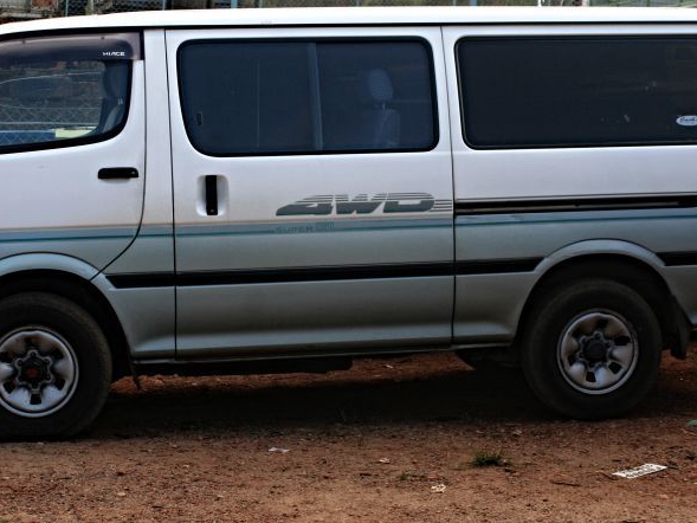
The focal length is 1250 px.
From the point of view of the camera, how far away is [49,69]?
616cm

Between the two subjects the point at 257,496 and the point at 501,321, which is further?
the point at 501,321

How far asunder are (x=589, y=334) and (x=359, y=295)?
1.29 m

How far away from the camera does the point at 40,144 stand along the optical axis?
609cm

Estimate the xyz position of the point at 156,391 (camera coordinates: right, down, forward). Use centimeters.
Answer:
(-118, 79, 765)

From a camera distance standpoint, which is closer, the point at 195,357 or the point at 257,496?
the point at 257,496

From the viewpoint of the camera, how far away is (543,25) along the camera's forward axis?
21.6ft

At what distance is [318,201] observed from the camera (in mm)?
6198

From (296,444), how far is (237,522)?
1.41m

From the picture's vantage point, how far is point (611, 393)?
6651mm

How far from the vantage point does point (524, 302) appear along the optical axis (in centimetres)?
654

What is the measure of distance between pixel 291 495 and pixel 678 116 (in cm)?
298

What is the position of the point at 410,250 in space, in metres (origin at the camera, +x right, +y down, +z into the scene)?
(0.31, -0.06, 6.31)

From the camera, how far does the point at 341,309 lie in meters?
6.30

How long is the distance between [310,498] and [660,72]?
306 centimetres

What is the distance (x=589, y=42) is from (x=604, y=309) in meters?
1.41

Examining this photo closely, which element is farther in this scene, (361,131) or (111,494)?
(361,131)

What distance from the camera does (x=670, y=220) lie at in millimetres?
6573

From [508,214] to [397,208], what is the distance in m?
0.59

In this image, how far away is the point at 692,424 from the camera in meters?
6.64

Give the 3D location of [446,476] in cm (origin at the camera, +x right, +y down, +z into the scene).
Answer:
(44, 95, 560)
